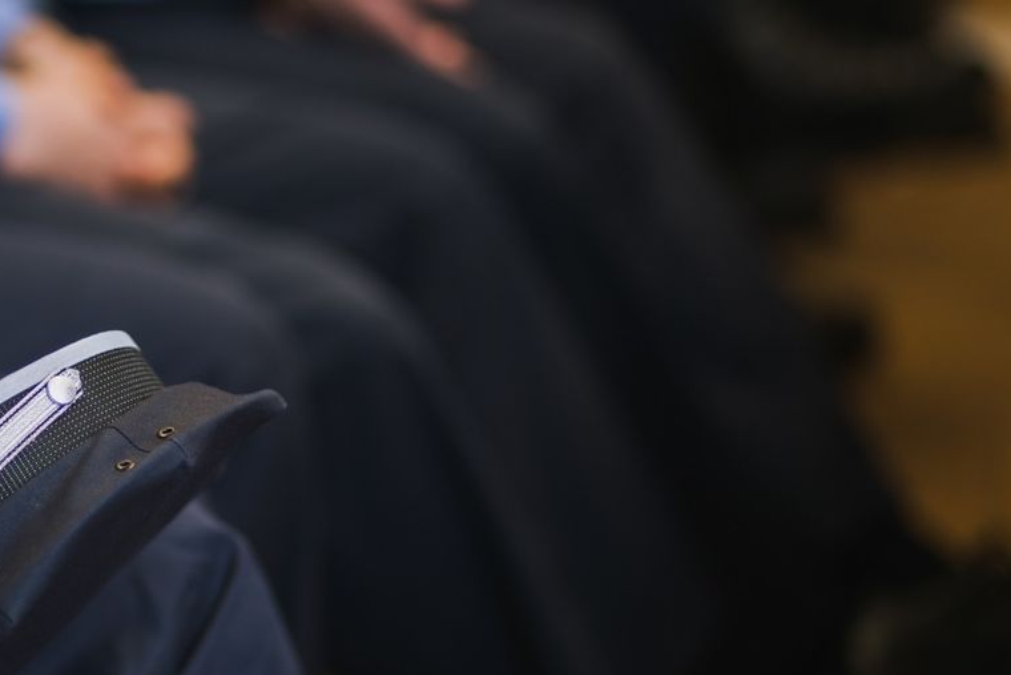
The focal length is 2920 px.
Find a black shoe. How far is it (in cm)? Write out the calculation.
Location: (853, 81)
Endpoints: (715, 51), (995, 112)
Apparent size = sqrt((995 - 715)^2 + (112 - 51)^2) = 287 px
Real size ≈ 26.1 cm
Depth = focal length * real size / apparent size = 2920 * 26.1 / 287 = 265.5 cm
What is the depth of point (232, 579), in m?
1.235
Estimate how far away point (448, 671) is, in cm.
157.6
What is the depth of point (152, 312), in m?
1.472
